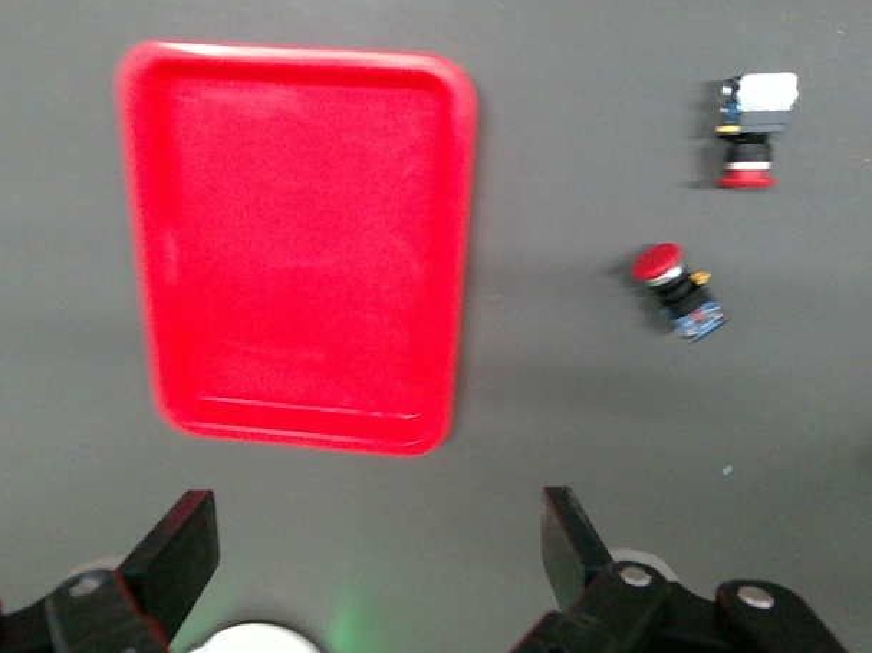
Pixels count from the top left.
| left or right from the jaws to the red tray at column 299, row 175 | left |
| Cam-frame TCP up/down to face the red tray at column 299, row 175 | up |
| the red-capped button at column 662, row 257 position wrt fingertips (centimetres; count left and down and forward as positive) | -20.0, -8.3, 27.2 |
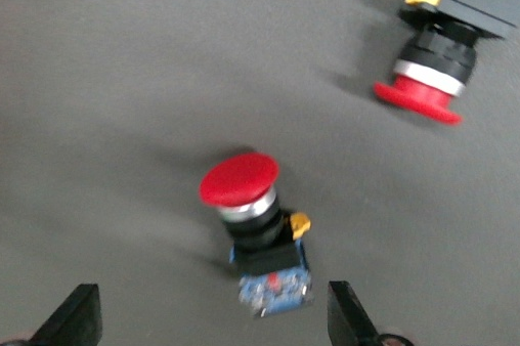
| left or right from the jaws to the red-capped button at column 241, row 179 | right |
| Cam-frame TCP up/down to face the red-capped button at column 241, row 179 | up |
